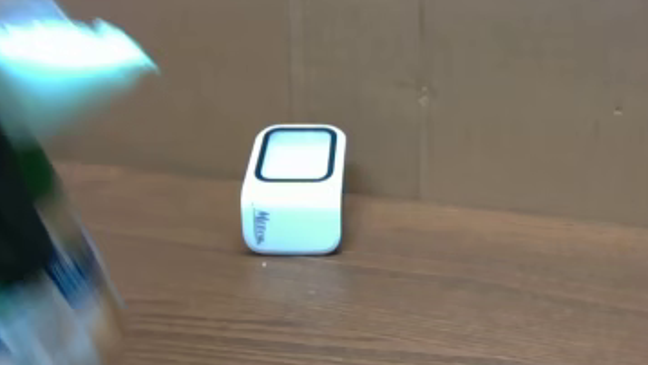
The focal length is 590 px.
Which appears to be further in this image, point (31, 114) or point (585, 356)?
point (585, 356)

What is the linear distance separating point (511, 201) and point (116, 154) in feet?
1.686

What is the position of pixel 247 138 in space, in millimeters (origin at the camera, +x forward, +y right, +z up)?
(718, -88, 51)

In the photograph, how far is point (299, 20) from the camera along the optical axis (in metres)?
0.640

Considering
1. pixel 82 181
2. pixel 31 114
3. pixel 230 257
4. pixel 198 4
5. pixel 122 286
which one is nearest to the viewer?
pixel 31 114

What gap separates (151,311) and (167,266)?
0.074m

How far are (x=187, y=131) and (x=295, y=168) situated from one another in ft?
0.818

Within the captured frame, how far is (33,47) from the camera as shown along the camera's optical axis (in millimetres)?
174

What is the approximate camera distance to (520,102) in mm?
572

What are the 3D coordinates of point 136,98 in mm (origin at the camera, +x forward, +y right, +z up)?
(767, -228, 102)

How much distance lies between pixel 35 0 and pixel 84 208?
1.658 feet

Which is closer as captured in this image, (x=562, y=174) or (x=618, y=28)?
(x=618, y=28)

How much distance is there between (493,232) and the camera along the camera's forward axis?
1.855ft

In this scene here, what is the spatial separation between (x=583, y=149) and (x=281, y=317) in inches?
13.38

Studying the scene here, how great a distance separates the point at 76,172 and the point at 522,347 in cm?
60.7

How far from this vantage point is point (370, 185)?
0.671 meters

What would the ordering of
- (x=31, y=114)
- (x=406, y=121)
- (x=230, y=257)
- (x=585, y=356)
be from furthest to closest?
(x=406, y=121)
(x=230, y=257)
(x=585, y=356)
(x=31, y=114)

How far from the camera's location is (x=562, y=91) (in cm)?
55.3

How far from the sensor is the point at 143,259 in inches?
21.60

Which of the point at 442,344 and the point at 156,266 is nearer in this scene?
the point at 442,344

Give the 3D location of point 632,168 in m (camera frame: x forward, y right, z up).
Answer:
(0.549, 0.304, 0.014)

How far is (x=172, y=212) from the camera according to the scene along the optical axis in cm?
65.0

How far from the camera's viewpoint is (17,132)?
0.180 metres
